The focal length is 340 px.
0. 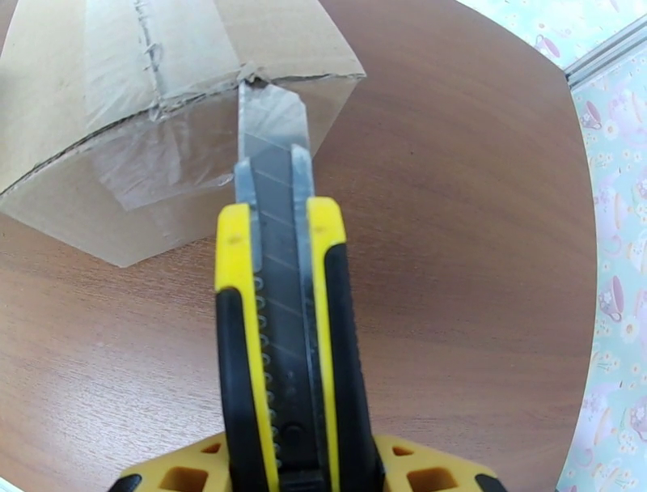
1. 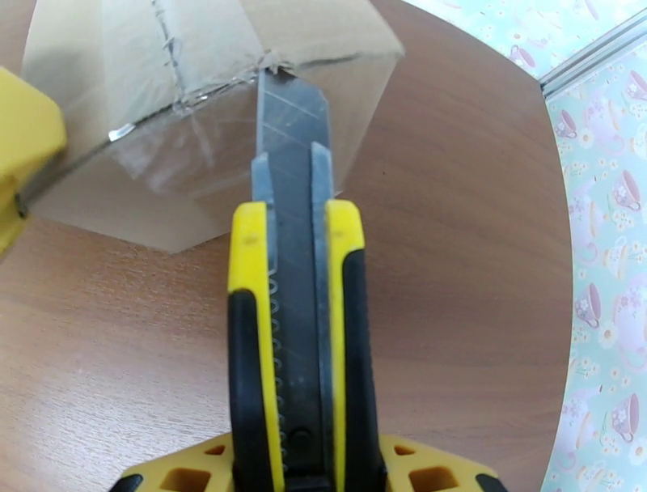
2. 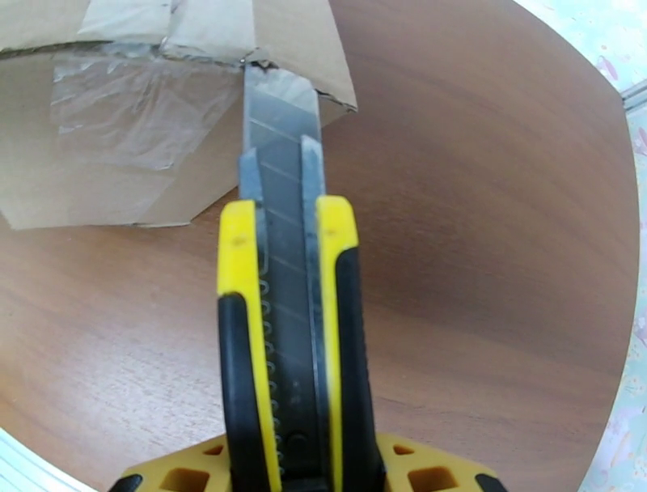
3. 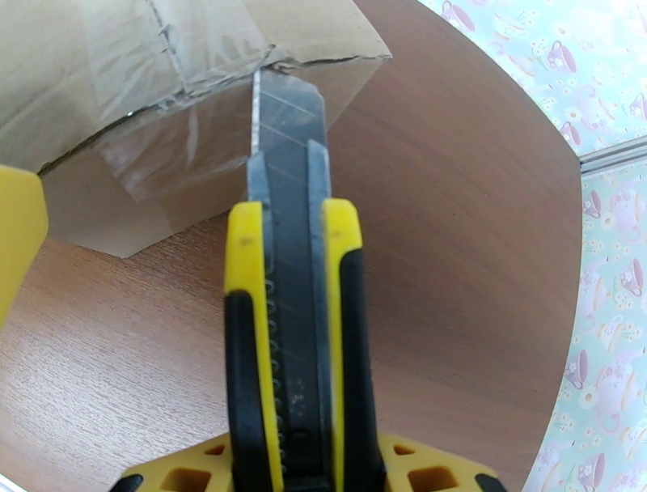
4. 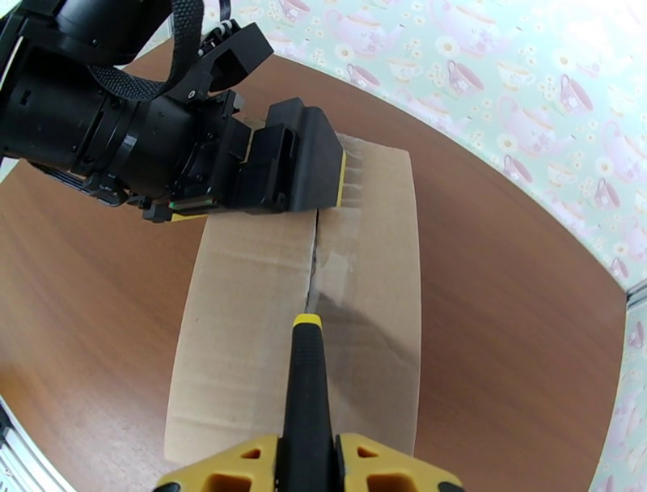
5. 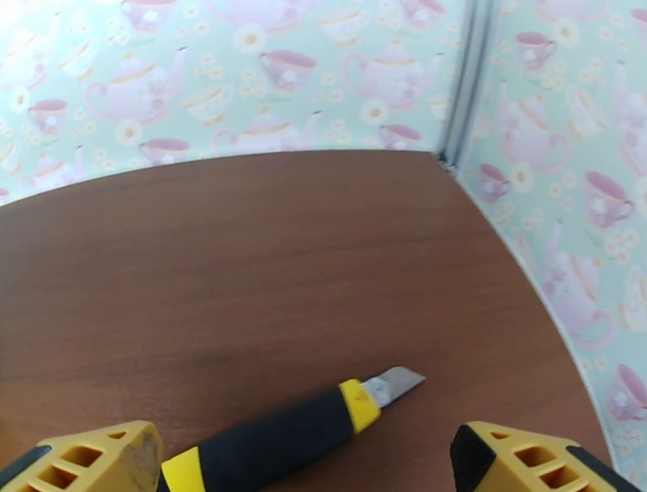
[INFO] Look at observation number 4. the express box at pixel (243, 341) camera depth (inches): 6.5
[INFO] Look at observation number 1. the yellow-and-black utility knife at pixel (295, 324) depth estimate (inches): 2.8
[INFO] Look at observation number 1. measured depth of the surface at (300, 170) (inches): 2.9
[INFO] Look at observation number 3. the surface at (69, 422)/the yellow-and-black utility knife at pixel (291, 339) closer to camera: yellow-and-black utility knife at pixel (291, 339)
